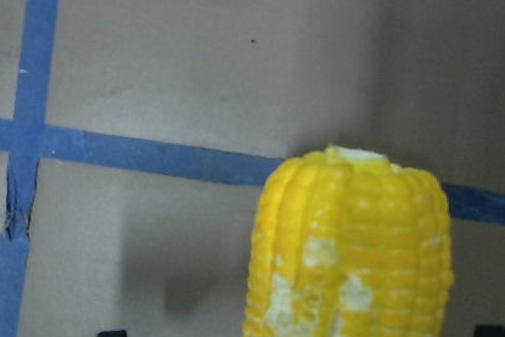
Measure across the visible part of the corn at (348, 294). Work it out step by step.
Real size ≈ 4.7 cm
Edge pixels: (248, 284), (444, 304)
Size in the image = √((444 - 248)² + (304 - 284)²) = 197 px
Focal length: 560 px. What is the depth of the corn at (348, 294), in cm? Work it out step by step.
Distance = focal length · real size / size in the image = 560 · 4.7 / 197 = 13.4 cm
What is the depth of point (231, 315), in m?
0.174
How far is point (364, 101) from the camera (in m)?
0.170
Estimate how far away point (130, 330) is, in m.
0.176
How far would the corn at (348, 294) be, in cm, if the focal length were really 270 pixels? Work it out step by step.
Distance = focal length · real size / size in the image = 270 · 4.7 / 197 = 6.4 cm
